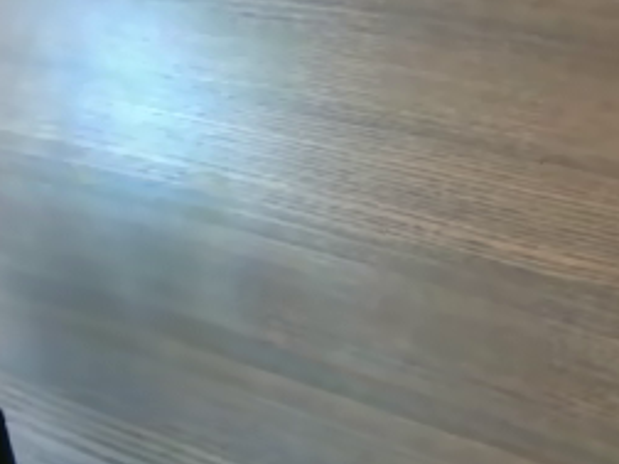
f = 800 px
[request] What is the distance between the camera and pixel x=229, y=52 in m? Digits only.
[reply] 0.436
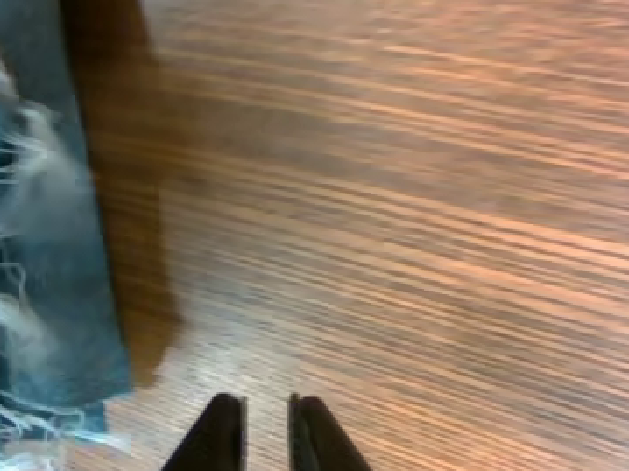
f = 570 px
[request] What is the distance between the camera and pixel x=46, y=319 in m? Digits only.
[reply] 0.150
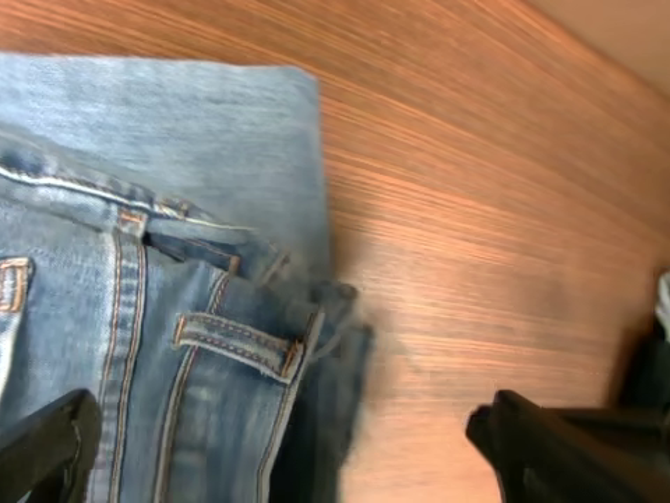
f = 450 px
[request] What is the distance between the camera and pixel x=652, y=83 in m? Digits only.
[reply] 0.405
